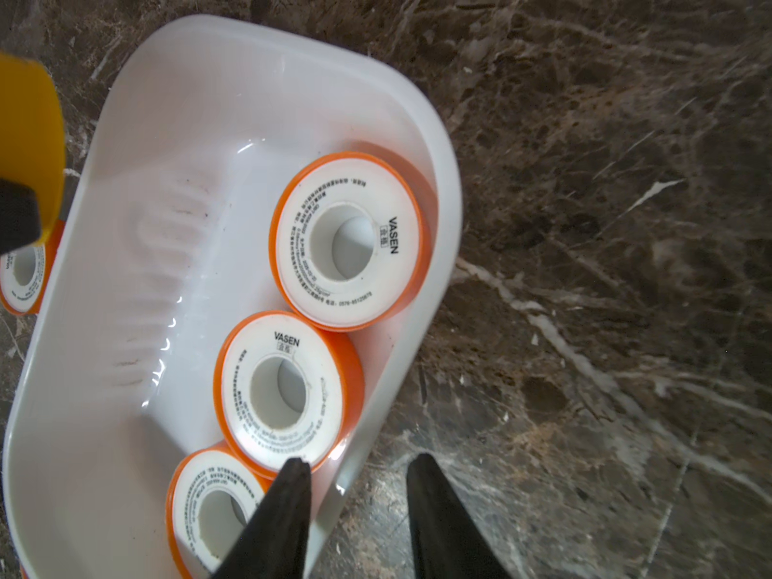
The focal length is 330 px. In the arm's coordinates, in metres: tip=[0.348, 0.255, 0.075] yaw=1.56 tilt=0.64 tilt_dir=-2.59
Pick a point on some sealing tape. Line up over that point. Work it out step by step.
Sealing tape: at (287, 392)
Spot straight below the gripper: (360, 472)
Offset right in the picture: about -0.060 m
Offset up in the picture: about 0.004 m
Picture right, in the arm's axes = (cos(yaw), sin(yaw)) = (cos(1.56), sin(1.56)) = (0.011, 1.000)
Picture up, in the arm's axes = (-sin(yaw), cos(yaw)) = (-1.000, 0.011)
Move = offset right * picture right + offset up * picture up = -0.060 * (0.011, 1.000) + 0.004 * (-1.000, 0.011) = (-0.005, -0.060) m
Goal = tip + move = (0.348, 0.255) + (-0.005, -0.060) = (0.343, 0.195) m
Distance to move = sqrt((-0.005)^2 + (-0.060)^2) = 0.060 m
Already lined up (within 0.02 m)? 0.060 >= 0.02, so no
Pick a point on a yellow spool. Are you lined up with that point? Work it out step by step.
Yellow spool: at (10, 127)
Spot straight below the gripper: (360, 472)
Offset right in the picture: about -0.079 m
Offset up in the picture: about 0.087 m
Picture right, in the arm's axes = (cos(yaw), sin(yaw)) = (cos(1.56), sin(1.56)) = (0.011, 1.000)
Picture up, in the arm's axes = (-sin(yaw), cos(yaw)) = (-1.000, 0.011)
Move = offset right * picture right + offset up * picture up = -0.079 * (0.011, 1.000) + 0.087 * (-1.000, 0.011) = (-0.088, -0.078) m
Goal = tip + move = (0.348, 0.255) + (-0.088, -0.078) = (0.260, 0.177) m
Distance to move = sqrt((-0.088)^2 + (-0.078)^2) = 0.118 m
Lined up (within 0.02 m)? 0.118 >= 0.02, so no
